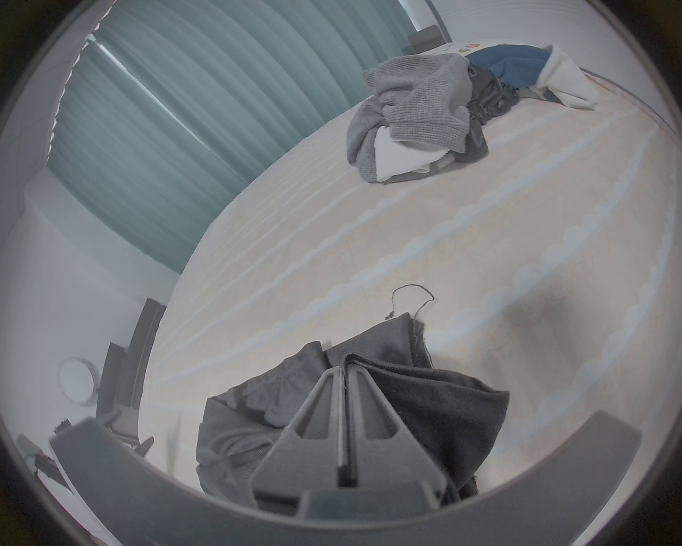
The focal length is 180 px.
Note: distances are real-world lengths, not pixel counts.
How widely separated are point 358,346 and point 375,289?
0.055 meters

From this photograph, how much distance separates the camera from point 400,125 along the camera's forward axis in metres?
0.158

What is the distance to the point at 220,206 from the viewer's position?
1415 mm

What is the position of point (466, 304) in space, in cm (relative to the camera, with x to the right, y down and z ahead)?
(8.6, 2.1, 11.0)

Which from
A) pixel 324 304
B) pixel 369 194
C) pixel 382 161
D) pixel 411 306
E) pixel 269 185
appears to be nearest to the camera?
pixel 411 306

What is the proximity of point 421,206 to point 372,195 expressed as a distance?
76mm

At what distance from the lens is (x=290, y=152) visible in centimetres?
86.7

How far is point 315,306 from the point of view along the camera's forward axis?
185 mm

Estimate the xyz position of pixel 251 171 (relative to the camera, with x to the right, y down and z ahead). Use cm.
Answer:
(-70.1, -79.6, 125.5)

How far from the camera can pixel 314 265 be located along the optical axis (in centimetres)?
22.0

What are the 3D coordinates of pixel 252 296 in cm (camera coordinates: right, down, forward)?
(-13.7, 3.6, 26.8)

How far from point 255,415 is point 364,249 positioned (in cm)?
19.2

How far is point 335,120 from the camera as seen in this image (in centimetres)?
76.7

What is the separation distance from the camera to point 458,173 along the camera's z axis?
0.168 metres

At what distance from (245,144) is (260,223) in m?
1.164

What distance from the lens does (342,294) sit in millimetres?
174

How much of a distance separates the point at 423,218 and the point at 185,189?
190.0cm

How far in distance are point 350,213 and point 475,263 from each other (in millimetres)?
161

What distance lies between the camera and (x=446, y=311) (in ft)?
0.382

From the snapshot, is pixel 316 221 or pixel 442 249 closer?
pixel 442 249

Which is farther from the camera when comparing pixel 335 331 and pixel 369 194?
pixel 369 194

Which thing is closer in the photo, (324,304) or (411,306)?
(411,306)

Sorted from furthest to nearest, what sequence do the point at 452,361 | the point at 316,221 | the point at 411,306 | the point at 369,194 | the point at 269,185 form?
the point at 269,185, the point at 316,221, the point at 369,194, the point at 411,306, the point at 452,361
